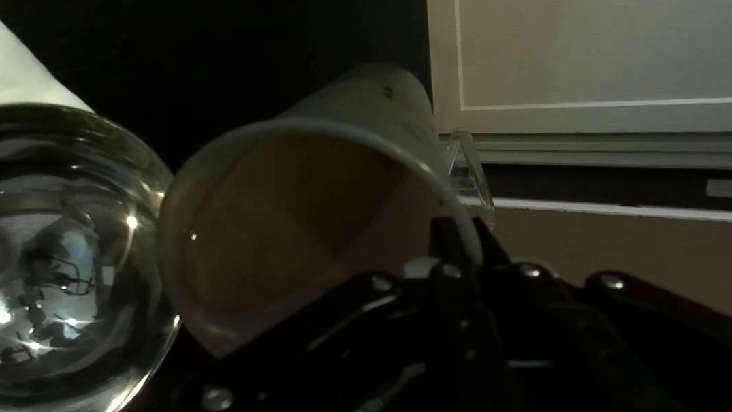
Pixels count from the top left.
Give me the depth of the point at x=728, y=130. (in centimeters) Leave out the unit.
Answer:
159
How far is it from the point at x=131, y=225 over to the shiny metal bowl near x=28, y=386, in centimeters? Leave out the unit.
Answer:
7
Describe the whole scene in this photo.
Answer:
The photo is dimly lit and shows a pale cup with its mouth toward the camera and a black gripper at its rim. A shiny round bowl with bright reflections is on the left, and a clear plastic item is partly hidden behind the cup. Pale panels that look like cabinet fronts are on the right, and the surface behind the cup is very dark.
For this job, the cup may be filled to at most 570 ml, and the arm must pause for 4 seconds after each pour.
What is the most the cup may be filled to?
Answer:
570 ml
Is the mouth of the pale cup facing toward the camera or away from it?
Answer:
Toward the camera
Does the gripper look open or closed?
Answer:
The gripper looks closed, with its fingers together at the rim of the cup.
